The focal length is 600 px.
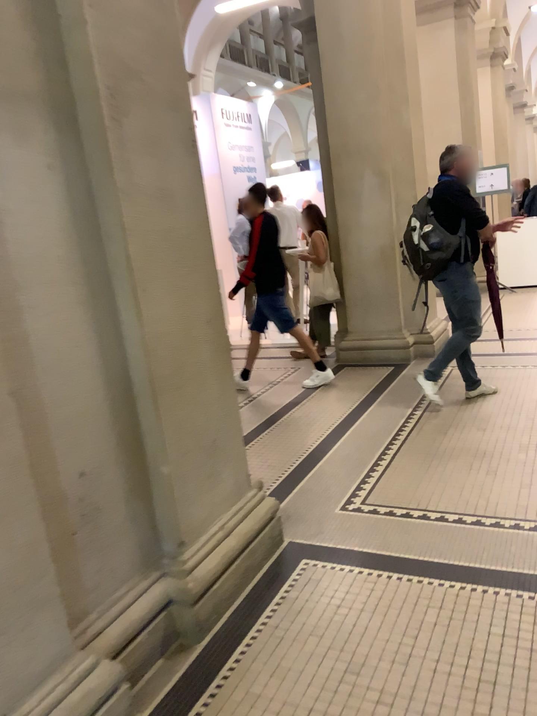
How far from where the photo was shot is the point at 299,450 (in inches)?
149

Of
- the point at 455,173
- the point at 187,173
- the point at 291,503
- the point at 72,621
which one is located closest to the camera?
the point at 72,621

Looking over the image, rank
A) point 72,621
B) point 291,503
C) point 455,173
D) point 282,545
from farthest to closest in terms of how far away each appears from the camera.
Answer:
point 455,173 → point 291,503 → point 282,545 → point 72,621

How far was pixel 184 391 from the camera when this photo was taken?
227 centimetres

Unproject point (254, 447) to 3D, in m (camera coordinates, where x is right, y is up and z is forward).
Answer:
(-0.10, -0.60, 3.91)

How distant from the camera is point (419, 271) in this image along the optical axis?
4094 mm

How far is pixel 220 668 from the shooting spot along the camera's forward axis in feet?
6.57

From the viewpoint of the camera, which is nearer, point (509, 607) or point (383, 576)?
point (509, 607)

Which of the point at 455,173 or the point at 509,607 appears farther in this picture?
the point at 455,173

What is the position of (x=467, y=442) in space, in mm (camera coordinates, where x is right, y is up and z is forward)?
(1184, -516, 3580)

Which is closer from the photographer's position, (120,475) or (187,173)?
(120,475)

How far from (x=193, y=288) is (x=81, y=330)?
0.54 meters

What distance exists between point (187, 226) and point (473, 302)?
99.3 inches

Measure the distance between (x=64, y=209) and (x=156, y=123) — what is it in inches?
20.5

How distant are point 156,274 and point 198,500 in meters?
0.89

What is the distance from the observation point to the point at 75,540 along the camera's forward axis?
1883 mm

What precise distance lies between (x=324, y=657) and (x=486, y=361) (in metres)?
3.54

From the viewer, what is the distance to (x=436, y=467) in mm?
3307

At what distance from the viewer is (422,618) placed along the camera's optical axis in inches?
83.7

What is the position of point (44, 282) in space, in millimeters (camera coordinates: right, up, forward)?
(-674, 220, 1790)

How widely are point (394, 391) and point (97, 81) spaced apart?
11.4 feet

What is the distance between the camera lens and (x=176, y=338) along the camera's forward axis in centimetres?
223

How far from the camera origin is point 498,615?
2.08 metres
